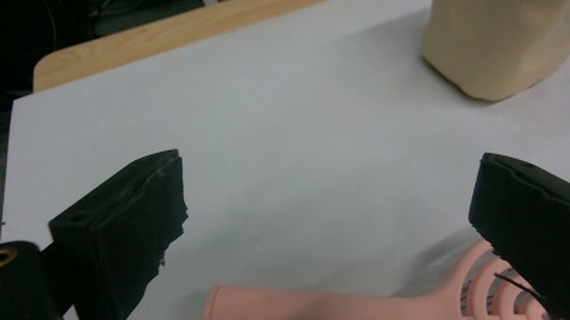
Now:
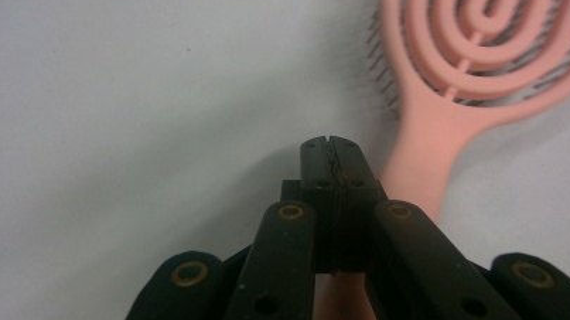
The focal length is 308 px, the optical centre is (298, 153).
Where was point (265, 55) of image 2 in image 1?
[317, 250]
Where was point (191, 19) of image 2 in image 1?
[263, 213]
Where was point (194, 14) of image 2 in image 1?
[265, 210]
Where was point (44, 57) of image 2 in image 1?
hidden
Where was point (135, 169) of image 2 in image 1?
out of view
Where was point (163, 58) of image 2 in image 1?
[238, 243]
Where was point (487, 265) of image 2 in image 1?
out of view
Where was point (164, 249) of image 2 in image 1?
out of view
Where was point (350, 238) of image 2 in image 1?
out of view
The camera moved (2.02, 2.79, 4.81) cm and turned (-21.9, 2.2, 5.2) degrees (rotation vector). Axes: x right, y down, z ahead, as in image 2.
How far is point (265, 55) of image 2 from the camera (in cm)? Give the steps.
Match in image 1: (317, 250)
Lens distortion: small
With the camera's turn undone = (317, 250) rotated by (21.9, -2.2, -5.2) degrees = (308, 128)
Shift in y = 128 - 55 = 73 px
Pixels from centre = 128 - 153 = -25 px
Depth = (focal length * move down - pixels from centre * move ahead) / shift = (308 * 2.79 - (-25) * 4.81) / 73 = (859.32 - (-120.25)) / 73 = 979.57 / 73 = 13.4 cm
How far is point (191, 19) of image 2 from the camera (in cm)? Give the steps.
Match in image 1: (263, 213)
Lens distortion: small
With the camera's turn undone = (263, 213) rotated by (21.9, -2.2, -5.2) degrees = (251, 97)
Shift in y = 97 - 19 = 78 px
Pixels from centre = 97 - 153 = -56 px
Depth = (focal length * move down - pixels from centre * move ahead) / shift = (308 * 2.79 - (-56) * 4.81) / 78 = (859.32 - (-269.36)) / 78 = 1128.68 / 78 = 14.5 cm
